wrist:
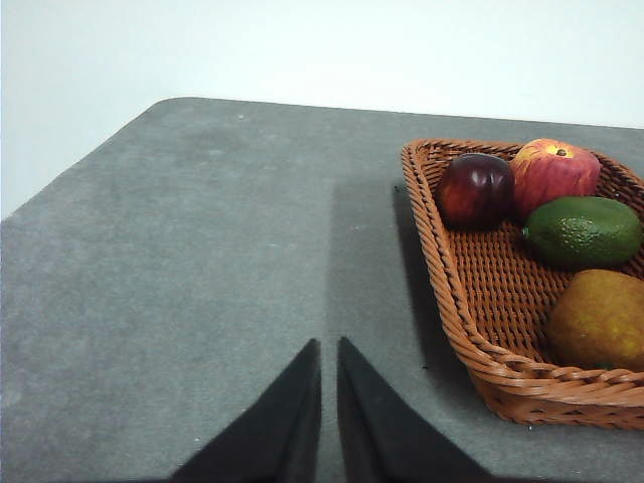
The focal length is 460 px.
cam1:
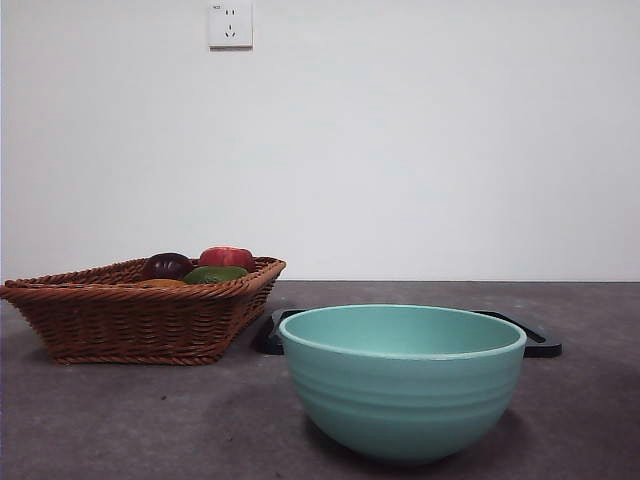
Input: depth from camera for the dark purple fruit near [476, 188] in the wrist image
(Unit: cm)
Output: 36.2
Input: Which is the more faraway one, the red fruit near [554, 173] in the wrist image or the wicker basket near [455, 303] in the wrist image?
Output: red fruit
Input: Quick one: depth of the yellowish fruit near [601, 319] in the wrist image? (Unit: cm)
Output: 24.3
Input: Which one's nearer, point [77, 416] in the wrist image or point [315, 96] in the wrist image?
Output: point [77, 416] in the wrist image
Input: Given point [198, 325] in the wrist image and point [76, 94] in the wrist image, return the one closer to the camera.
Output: point [198, 325] in the wrist image
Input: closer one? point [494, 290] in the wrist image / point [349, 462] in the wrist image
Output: point [349, 462] in the wrist image
